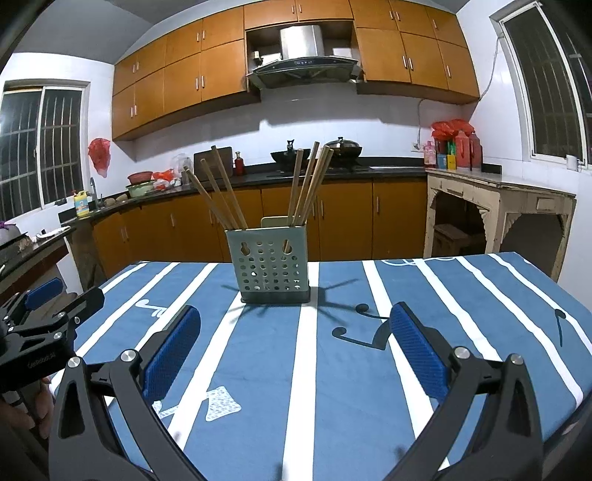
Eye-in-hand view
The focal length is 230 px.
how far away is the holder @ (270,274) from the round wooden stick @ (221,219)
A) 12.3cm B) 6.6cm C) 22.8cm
A
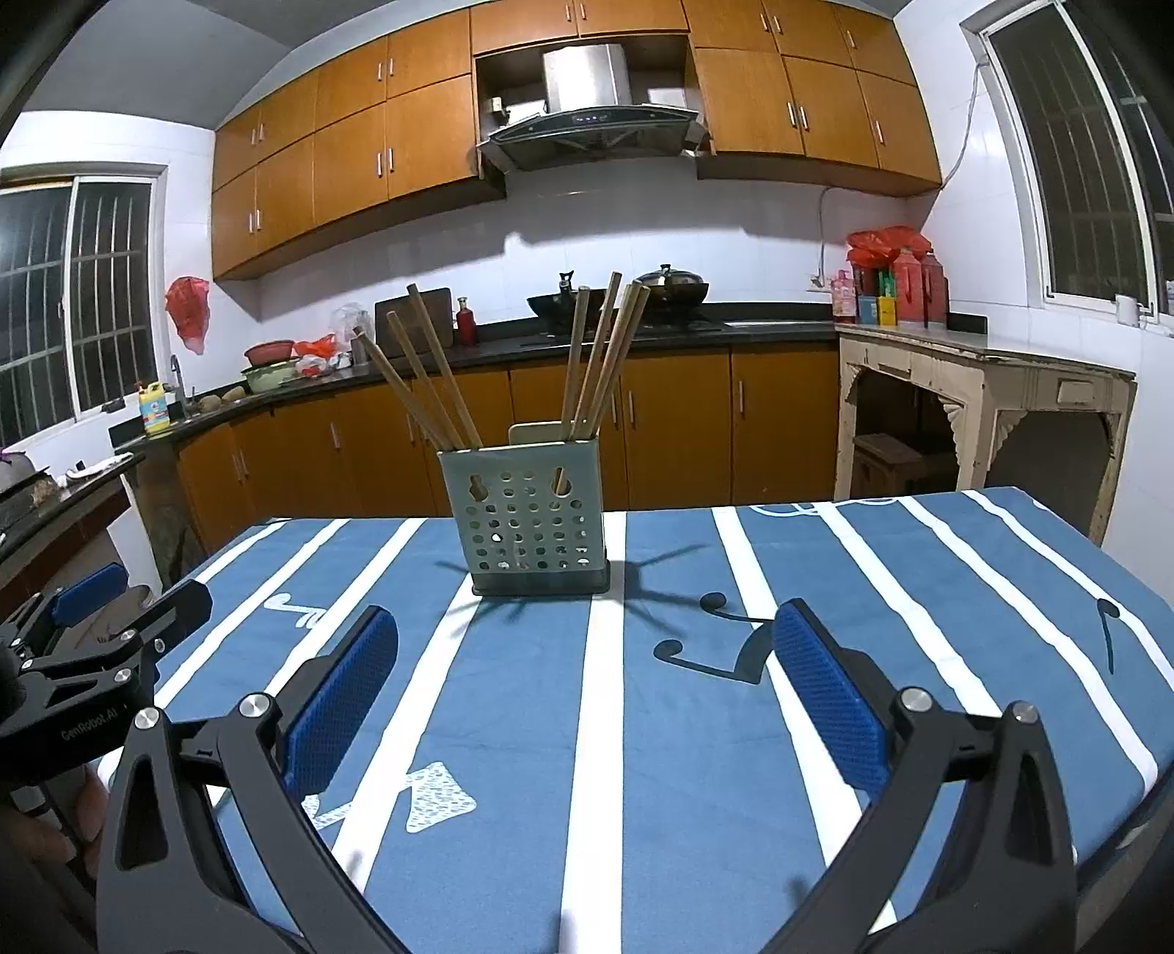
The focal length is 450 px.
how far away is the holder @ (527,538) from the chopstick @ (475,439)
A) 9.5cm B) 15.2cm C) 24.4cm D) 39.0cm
A
